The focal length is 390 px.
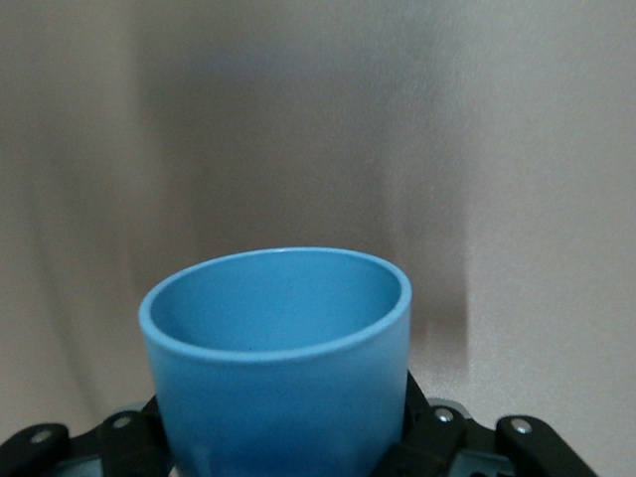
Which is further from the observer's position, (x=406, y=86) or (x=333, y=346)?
(x=406, y=86)

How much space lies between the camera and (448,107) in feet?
0.55

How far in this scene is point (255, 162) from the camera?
0.593 ft

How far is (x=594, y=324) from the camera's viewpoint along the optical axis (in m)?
0.16

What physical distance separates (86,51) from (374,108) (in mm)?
147

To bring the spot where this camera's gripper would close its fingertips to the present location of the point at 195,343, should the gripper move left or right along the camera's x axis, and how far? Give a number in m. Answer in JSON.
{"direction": "left", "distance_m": 0.033}

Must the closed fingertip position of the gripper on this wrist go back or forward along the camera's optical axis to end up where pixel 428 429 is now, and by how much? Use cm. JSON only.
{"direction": "back", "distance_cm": 5.8}

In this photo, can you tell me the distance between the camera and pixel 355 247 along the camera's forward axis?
17.7 cm

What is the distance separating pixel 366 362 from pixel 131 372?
158 millimetres

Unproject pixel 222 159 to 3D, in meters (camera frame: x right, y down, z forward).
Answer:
(-0.047, -0.038, 0.183)

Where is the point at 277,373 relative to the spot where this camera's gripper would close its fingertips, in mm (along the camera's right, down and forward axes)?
(2, -31, -82)

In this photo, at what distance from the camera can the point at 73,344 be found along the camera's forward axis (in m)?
0.20

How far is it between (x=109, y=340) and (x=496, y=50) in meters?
0.23

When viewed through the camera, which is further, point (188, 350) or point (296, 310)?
point (296, 310)

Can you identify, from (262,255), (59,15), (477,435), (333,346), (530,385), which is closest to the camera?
(333,346)

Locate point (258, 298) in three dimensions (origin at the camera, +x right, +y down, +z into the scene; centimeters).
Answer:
(-2.4, 2.3, 15.2)

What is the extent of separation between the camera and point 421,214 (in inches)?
6.74

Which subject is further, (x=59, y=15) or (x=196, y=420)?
(x=59, y=15)

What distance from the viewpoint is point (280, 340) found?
0.16 meters

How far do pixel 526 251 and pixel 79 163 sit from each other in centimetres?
21.8

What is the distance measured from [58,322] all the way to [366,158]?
0.18 metres

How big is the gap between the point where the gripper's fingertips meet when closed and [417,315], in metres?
0.06

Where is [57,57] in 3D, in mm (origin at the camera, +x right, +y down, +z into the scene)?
(-134, -93, 193)

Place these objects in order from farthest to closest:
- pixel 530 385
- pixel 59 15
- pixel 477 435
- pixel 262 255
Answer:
pixel 59 15, pixel 530 385, pixel 262 255, pixel 477 435

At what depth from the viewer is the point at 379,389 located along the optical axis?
0.314 ft

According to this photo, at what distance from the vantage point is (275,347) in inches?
6.09

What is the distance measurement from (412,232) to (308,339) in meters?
0.07
